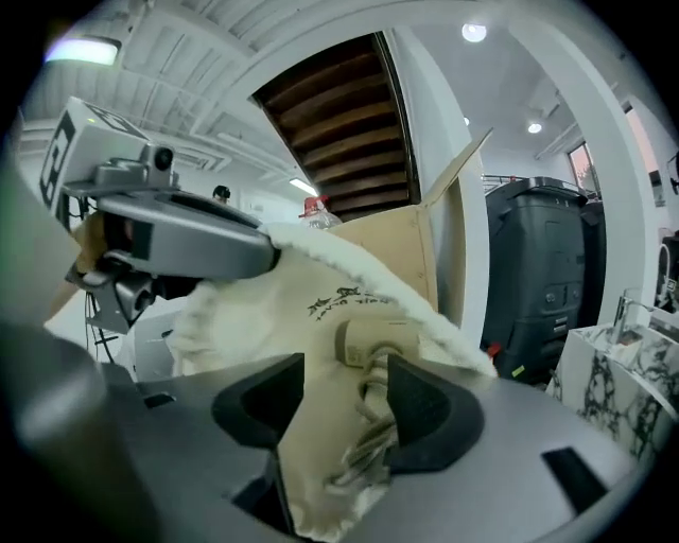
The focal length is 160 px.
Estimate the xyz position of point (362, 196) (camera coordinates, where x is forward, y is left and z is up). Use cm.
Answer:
(212.5, -27.7, 112.6)

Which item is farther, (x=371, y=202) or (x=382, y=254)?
(x=371, y=202)

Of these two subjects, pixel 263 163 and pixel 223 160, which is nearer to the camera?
pixel 223 160

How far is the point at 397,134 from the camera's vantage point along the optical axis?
4.060ft

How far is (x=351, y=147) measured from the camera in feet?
4.75

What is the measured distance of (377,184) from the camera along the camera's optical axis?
1.83 metres

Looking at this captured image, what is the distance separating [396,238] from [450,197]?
0.50 metres

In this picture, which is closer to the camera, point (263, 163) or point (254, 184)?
point (263, 163)

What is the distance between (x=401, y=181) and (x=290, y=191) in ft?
8.46

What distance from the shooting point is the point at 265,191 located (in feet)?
8.98

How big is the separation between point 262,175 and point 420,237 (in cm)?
323.1

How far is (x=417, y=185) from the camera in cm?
189.7

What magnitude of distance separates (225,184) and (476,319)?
129.98 inches

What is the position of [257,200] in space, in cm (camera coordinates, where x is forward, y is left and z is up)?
(260.9, 158.3, 139.6)

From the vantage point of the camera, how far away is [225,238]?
2.48 inches

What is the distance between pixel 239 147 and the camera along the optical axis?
1.52 m

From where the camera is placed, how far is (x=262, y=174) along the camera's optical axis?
248.8 centimetres

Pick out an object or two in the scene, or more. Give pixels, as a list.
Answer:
- beige hair dryer (366, 343)
- bag (264, 301)
